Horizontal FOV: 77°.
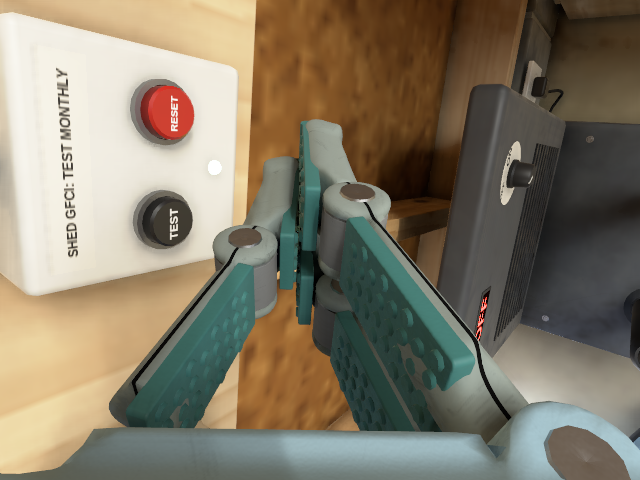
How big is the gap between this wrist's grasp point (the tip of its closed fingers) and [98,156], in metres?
0.103

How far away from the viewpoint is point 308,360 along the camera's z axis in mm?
643

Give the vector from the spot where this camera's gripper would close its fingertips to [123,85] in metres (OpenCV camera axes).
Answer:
(-0.079, -0.056, 0.047)

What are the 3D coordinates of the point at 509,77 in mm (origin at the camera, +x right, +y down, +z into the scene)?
(350, -300, 747)

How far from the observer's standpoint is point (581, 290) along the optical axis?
2.447ft

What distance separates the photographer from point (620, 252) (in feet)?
2.303

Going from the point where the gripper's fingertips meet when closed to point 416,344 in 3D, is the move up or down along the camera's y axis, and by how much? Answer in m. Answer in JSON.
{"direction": "down", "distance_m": 0.027}

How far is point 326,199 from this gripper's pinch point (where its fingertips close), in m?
0.045

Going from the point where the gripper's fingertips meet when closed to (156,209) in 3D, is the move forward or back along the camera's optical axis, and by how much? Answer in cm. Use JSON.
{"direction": "forward", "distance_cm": 6.2}

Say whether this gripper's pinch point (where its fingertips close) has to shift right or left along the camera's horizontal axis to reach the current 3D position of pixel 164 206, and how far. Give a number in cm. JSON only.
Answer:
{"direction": "left", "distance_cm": 6.8}

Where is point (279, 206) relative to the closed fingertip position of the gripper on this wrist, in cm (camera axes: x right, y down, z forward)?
(-0.4, 0.3, -2.3)

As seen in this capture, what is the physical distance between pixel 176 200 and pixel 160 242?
2.2 centimetres

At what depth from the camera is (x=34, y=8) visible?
18.3 centimetres

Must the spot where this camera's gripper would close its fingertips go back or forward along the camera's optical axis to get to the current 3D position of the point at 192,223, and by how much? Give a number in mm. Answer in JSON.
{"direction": "forward", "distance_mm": 79}

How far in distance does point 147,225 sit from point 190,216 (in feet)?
0.072

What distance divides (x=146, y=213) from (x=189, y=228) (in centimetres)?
2.2

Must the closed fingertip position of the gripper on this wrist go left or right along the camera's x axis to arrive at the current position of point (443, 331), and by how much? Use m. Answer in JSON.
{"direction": "right", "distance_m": 0.024}

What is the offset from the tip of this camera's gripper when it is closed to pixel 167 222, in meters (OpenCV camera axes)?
(-0.068, 0.003, 0.067)

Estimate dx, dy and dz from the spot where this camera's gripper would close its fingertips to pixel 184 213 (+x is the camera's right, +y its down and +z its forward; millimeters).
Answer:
(-61, -2, 73)

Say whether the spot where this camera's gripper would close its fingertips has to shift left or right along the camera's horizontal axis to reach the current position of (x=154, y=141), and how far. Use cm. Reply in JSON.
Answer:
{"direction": "left", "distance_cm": 7.1}
